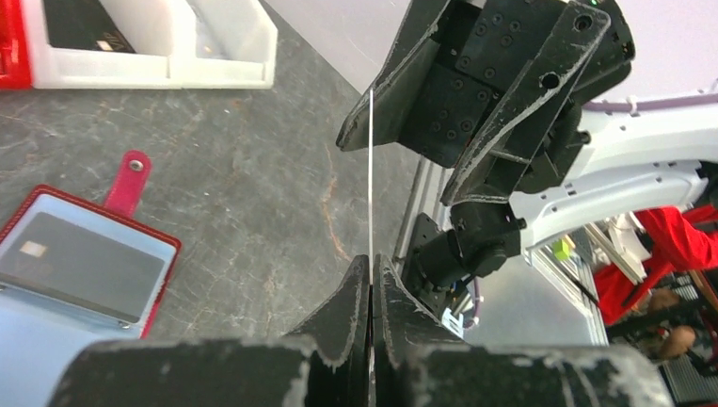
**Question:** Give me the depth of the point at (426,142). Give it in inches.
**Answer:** 9.3

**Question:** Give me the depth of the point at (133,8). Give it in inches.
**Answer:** 15.7

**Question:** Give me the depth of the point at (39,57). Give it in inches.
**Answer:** 11.8

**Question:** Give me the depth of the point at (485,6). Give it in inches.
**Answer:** 8.3

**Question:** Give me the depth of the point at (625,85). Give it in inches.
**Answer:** 24.8

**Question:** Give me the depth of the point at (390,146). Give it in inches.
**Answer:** 26.8

